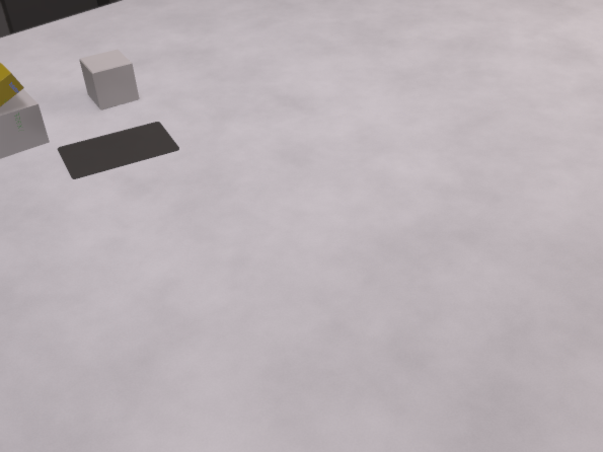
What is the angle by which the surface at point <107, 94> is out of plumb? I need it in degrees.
0
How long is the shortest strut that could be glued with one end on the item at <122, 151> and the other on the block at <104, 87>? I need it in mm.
45
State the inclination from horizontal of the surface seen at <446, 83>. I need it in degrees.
0
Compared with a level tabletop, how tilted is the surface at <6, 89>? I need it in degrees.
90
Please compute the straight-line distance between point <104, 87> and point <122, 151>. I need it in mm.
82
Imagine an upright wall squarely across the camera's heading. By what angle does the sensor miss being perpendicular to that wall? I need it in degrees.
53
